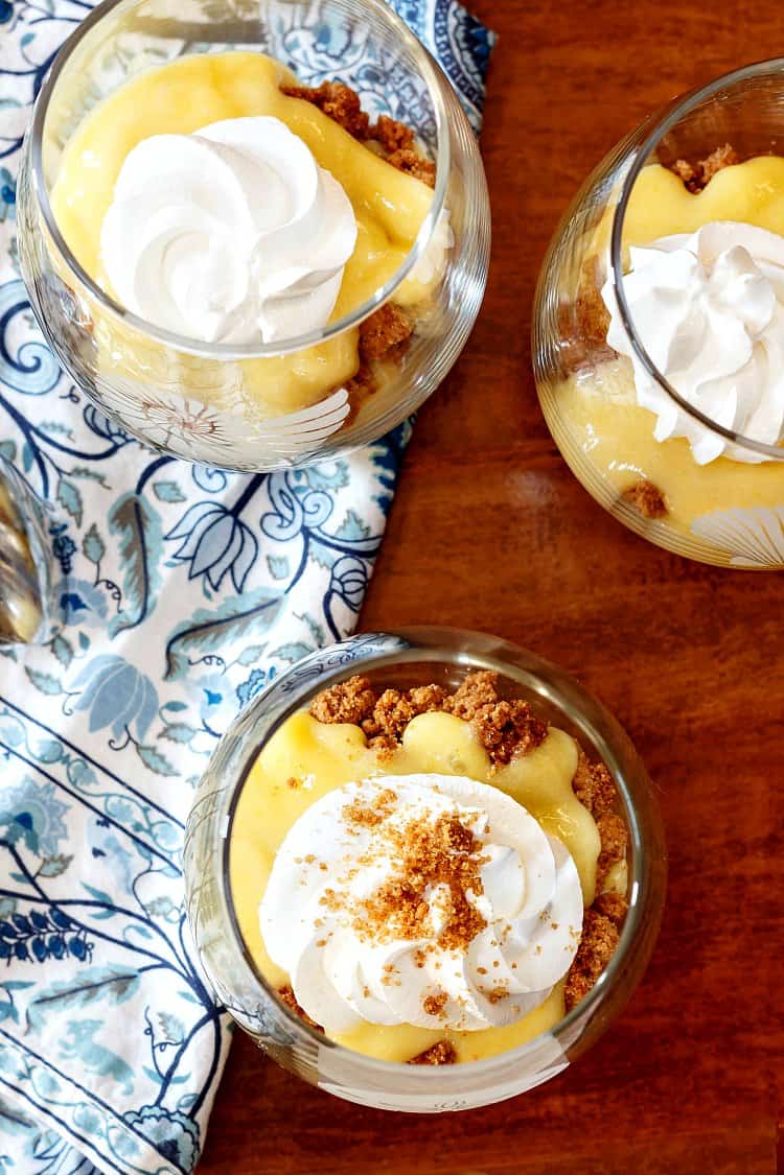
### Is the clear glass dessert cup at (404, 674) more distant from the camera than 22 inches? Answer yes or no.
No.

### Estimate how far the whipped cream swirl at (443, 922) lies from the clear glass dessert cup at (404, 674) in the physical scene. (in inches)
2.0 inches.

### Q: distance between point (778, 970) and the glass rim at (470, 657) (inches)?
3.8 inches.

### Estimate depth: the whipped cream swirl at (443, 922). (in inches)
13.2 inches.

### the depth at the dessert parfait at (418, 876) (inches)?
13.2 inches.

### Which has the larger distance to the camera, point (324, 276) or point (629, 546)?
Point (629, 546).

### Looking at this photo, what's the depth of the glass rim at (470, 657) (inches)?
14.4 inches.

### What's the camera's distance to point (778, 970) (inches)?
15.5 inches.

